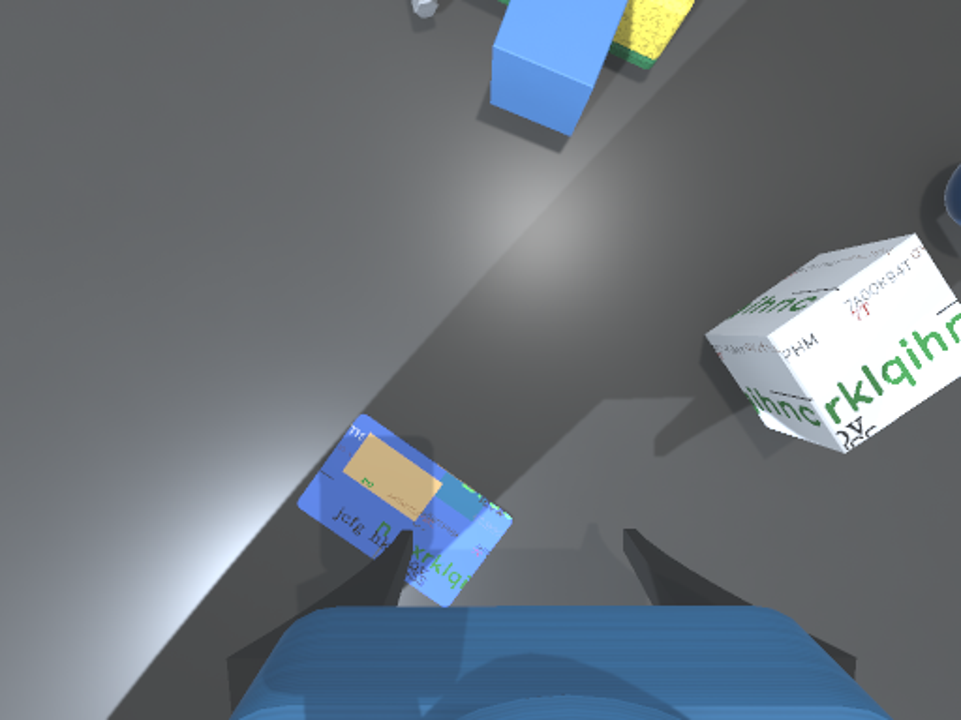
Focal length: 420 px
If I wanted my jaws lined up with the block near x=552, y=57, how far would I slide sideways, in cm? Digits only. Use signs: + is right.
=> +1.1
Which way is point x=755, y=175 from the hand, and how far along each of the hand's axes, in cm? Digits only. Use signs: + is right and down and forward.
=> (+10.5, -14.6, +4.2)
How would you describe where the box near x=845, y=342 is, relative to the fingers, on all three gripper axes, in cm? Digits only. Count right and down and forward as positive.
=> (+11.3, -7.6, -0.3)
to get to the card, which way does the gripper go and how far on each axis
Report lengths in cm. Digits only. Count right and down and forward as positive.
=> (-5.0, -0.2, +3.3)
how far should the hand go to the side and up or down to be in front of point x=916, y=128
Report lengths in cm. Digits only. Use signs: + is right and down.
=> (+17.5, -16.5)
